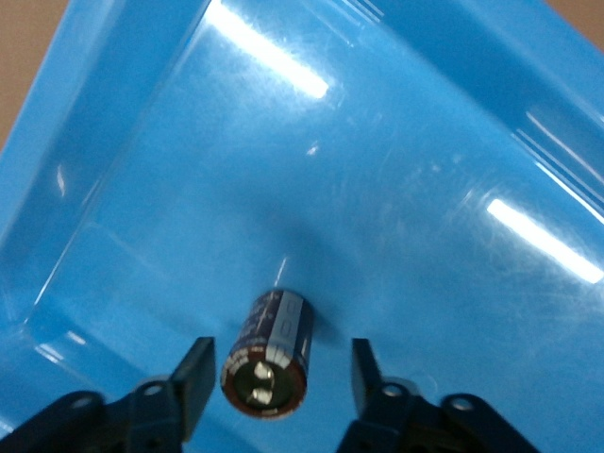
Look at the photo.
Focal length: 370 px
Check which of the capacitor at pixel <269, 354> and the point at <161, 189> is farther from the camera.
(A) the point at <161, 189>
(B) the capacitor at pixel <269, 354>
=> A
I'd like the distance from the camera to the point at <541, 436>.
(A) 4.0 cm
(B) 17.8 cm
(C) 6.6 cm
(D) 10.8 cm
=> B
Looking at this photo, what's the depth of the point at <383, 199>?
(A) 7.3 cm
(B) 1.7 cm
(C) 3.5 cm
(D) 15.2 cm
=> D
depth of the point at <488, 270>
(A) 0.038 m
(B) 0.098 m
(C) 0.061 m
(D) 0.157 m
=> D
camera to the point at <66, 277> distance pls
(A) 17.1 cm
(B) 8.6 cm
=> A
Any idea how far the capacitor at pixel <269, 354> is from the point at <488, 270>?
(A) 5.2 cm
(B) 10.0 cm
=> B
